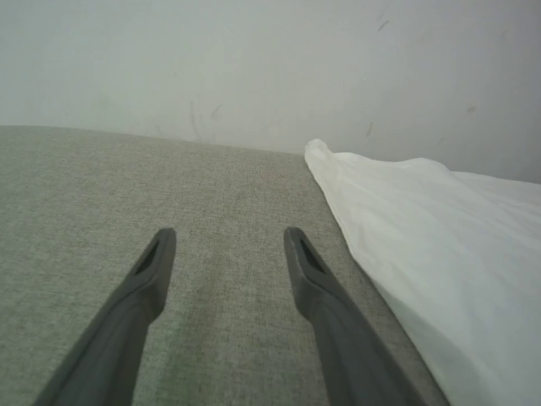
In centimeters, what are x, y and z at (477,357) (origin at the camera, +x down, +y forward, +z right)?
(6.5, 11.8, 8.7)

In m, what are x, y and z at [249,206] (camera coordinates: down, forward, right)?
(0.002, 0.191, -0.015)

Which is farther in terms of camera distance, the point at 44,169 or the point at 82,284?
the point at 44,169

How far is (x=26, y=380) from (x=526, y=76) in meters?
0.560

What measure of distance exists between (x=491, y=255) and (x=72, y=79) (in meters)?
0.542

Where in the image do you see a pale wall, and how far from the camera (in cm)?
(219, 68), 38.8 cm

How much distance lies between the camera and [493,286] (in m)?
0.156

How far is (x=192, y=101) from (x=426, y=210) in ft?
1.136

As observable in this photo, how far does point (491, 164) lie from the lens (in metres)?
0.452

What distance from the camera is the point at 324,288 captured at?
7.7 centimetres

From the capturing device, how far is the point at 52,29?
359 mm

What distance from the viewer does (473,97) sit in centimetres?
39.8

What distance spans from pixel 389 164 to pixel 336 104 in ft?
0.473

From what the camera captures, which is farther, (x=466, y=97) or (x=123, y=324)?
(x=466, y=97)

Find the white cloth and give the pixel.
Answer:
[473,271]

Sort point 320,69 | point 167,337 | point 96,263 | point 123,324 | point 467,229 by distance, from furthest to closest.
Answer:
point 320,69
point 467,229
point 96,263
point 167,337
point 123,324

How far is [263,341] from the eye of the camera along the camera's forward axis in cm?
11.1

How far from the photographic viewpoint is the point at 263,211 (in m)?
0.188

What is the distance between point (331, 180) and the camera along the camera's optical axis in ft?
0.797
